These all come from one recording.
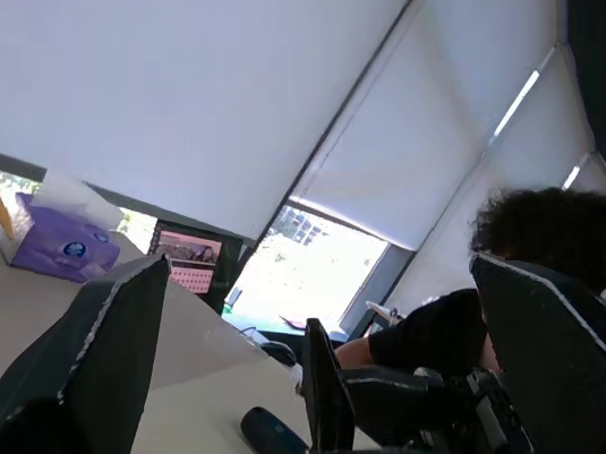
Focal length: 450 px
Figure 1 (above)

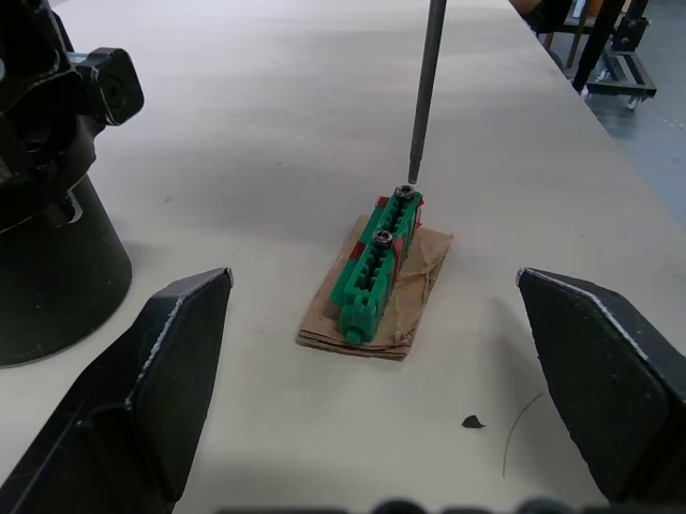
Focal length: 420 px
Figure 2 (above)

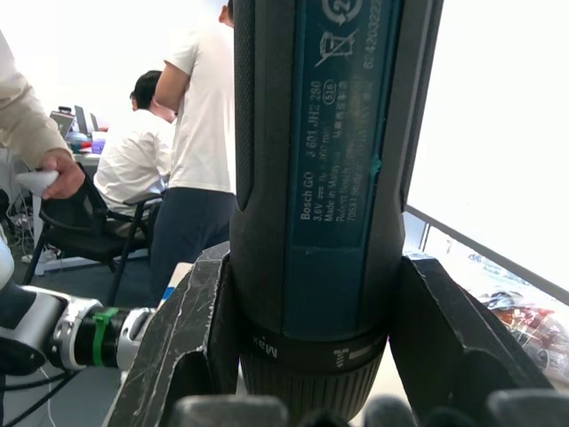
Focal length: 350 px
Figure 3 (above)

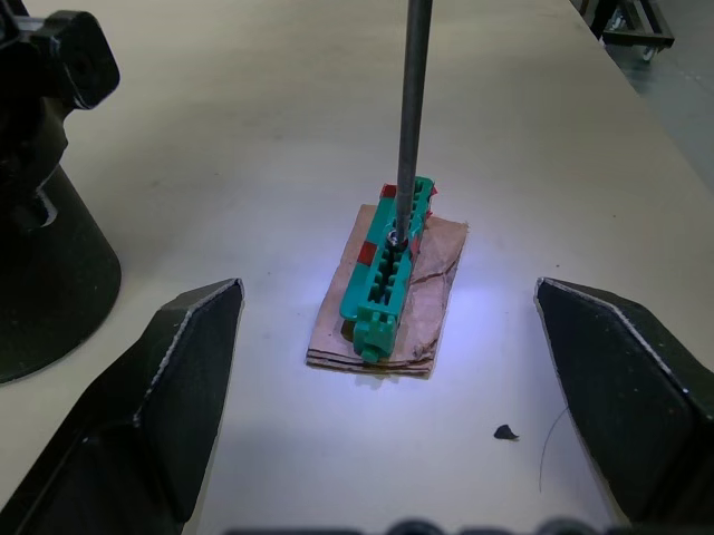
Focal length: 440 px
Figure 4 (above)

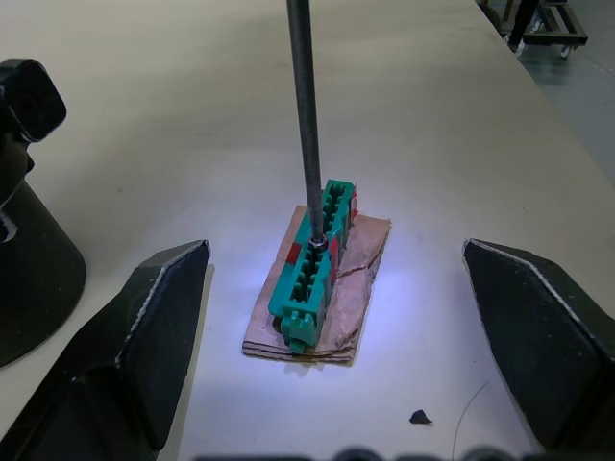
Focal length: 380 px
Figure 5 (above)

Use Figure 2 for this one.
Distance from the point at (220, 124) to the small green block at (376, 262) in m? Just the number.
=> 0.12
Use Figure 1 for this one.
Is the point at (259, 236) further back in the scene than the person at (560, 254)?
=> Yes.
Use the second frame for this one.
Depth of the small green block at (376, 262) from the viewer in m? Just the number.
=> 0.11
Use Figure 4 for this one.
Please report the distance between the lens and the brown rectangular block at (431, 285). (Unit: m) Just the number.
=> 0.11
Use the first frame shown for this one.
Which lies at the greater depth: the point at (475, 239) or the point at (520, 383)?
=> point at (475, 239)
